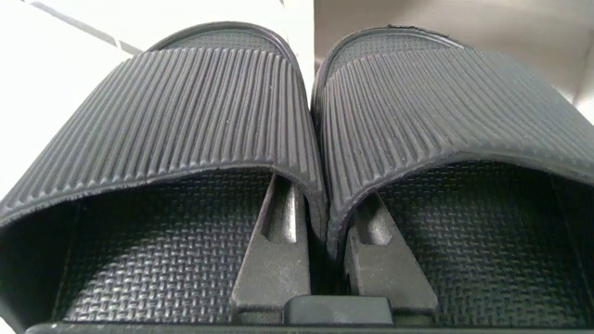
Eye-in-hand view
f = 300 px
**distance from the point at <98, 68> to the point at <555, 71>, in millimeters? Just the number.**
1620

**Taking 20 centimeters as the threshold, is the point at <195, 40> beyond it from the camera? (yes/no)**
No

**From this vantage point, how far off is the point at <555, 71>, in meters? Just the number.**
0.43

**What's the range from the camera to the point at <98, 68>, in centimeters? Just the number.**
139

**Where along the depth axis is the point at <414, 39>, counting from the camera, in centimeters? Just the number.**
14

